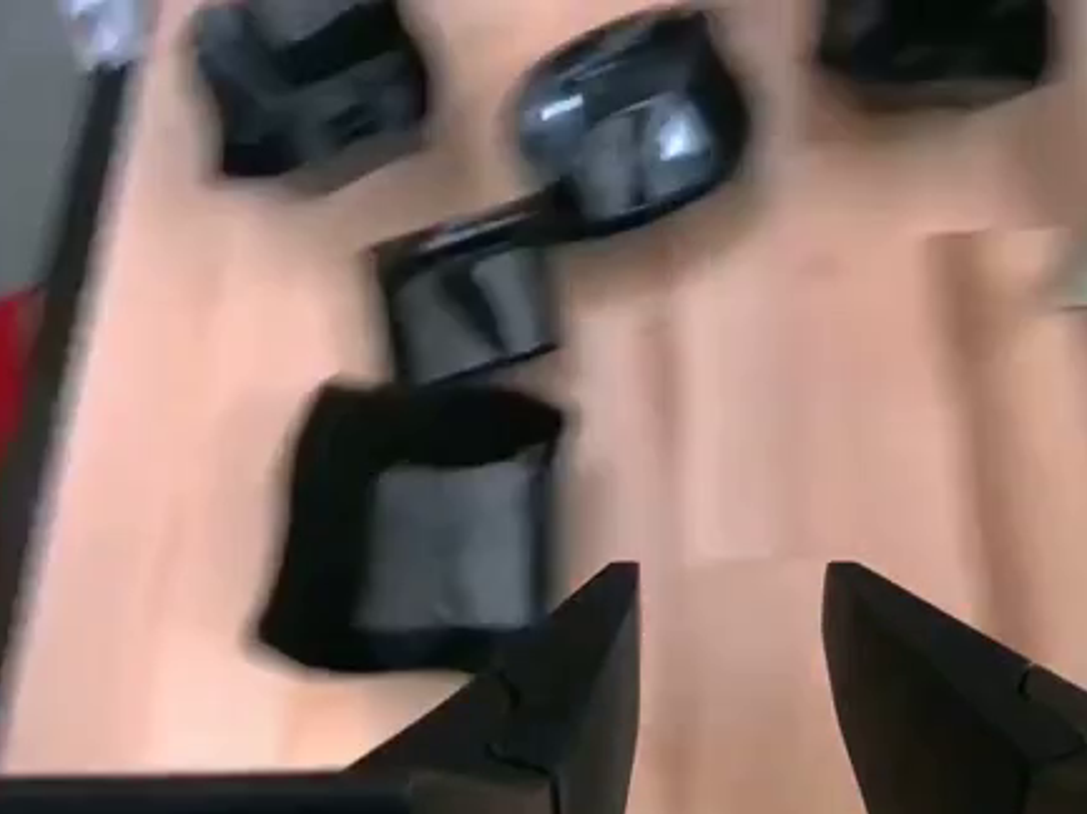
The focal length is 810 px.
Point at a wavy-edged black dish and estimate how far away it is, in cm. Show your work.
Pixel: (312, 66)
Opposite edges: (209, 95), (430, 95)
Size in the image = 430 - 209 = 221 px
True size: about 8.2 cm
Distance = focal length * true size / size in the image = 810 * 8.2 / 221 = 30.1 cm
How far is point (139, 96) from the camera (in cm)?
34.3
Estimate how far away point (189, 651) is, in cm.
26.5
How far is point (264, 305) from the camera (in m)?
0.305
